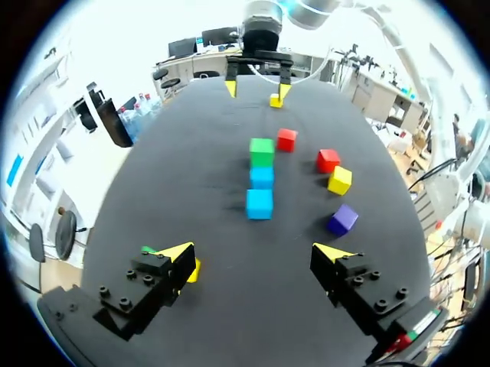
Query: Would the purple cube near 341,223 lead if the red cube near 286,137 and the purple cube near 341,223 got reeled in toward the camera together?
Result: Yes
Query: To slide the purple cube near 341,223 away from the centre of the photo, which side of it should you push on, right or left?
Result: Left
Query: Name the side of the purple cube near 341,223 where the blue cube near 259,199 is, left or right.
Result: Left
